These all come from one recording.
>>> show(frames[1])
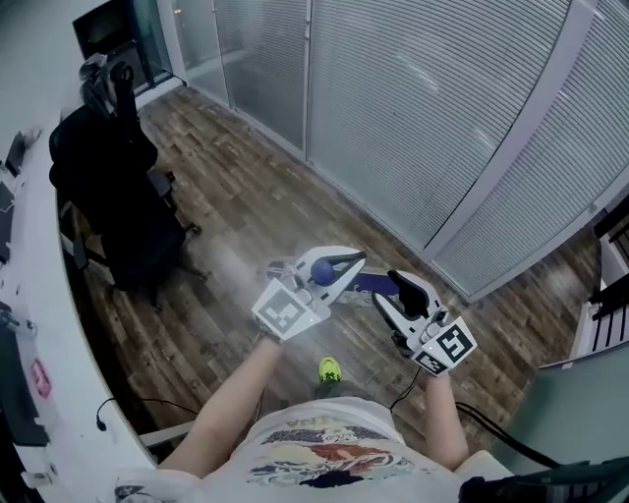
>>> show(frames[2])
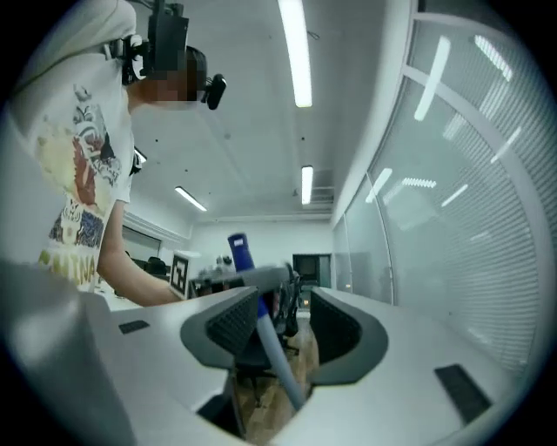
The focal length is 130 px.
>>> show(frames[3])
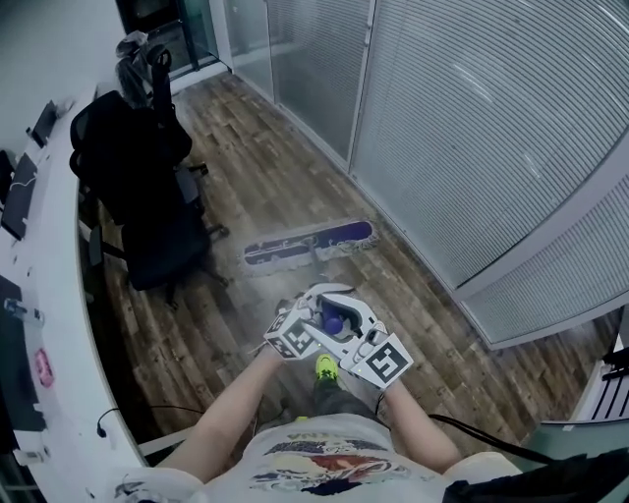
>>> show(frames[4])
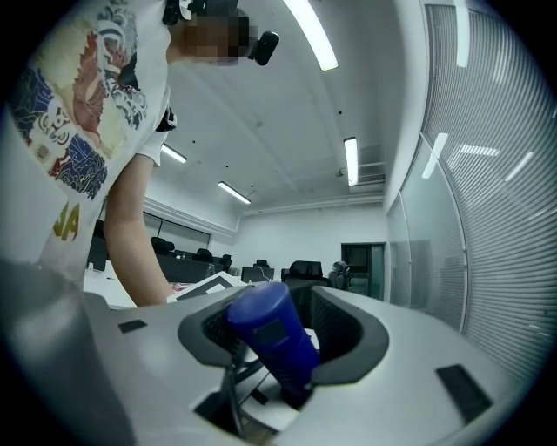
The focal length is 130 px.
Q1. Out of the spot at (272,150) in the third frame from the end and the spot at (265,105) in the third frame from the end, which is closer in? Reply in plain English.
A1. Between the spot at (272,150) in the third frame from the end and the spot at (265,105) in the third frame from the end, the one closer to the camera is the spot at (265,105) in the third frame from the end.

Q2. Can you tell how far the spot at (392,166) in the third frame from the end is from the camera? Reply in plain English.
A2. From the lens, the spot at (392,166) in the third frame from the end is about 1.08 m away.

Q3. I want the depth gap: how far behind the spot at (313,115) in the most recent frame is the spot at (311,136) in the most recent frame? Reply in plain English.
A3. Taking the spot at (313,115) in the most recent frame as the reference, the spot at (311,136) in the most recent frame is farther away by 0.39 m.

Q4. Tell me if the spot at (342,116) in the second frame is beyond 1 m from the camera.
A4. yes

